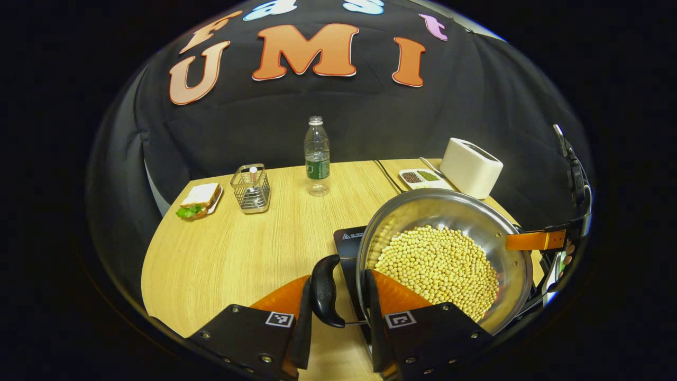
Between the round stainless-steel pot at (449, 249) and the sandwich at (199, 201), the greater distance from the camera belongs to the sandwich.
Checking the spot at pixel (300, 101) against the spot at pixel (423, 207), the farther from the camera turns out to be the spot at pixel (300, 101).
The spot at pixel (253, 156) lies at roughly 61.7 centimeters from the camera.
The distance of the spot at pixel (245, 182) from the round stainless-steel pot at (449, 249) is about 46.5 centimeters.
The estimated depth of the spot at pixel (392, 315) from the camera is 6.7 centimeters.
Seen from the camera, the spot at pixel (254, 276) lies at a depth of 24.7 centimeters.
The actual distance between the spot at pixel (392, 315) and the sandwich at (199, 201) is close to 49.1 centimeters.
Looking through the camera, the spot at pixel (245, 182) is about 38.1 centimeters away.
